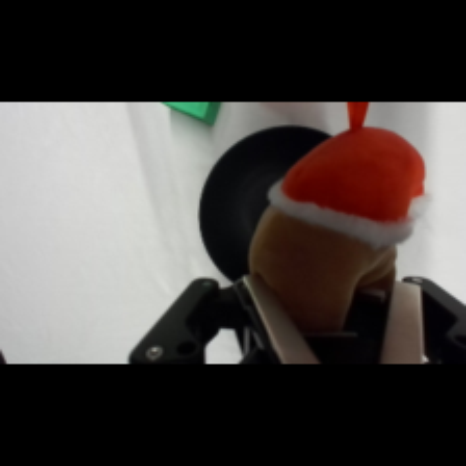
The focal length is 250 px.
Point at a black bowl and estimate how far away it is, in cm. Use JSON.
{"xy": [234, 200], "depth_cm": 30.1}
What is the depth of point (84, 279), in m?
0.36
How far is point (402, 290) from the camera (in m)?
0.10
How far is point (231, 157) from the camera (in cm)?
25.0
